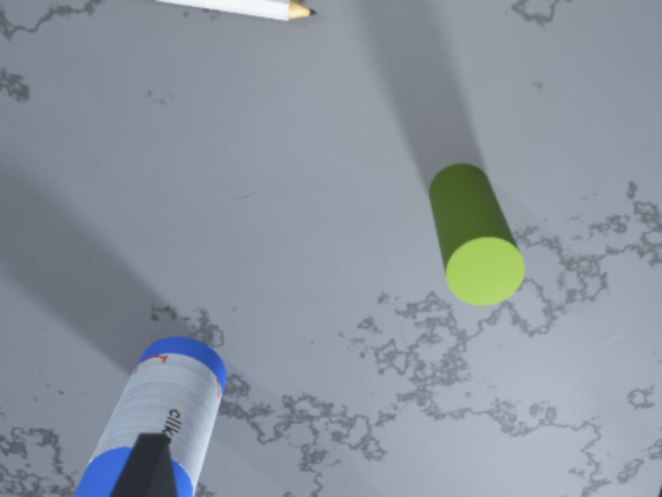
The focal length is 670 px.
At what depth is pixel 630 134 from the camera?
0.301m

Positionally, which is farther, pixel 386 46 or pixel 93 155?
pixel 93 155

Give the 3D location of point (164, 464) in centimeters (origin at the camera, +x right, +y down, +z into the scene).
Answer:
(-3.1, 4.0, 12.6)

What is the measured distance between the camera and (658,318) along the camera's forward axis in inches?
13.62

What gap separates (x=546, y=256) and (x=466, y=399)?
98mm

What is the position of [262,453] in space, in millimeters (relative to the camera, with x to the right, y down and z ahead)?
(-40, 122, 402)

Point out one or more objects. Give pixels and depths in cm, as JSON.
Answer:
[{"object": "bottle", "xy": [162, 403], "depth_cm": 31.8}, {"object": "cylinder", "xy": [473, 236], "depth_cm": 24.6}]

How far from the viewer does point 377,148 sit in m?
0.310

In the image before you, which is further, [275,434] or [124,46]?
[275,434]

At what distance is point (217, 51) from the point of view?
0.962 ft

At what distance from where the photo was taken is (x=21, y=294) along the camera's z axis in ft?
1.169

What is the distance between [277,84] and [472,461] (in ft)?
0.814

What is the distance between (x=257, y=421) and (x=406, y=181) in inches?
6.68

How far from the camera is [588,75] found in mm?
289

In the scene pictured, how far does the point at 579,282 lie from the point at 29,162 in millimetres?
274

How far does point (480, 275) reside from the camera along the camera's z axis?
0.824 feet

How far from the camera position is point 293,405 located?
383 mm

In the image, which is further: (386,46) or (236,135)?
(236,135)
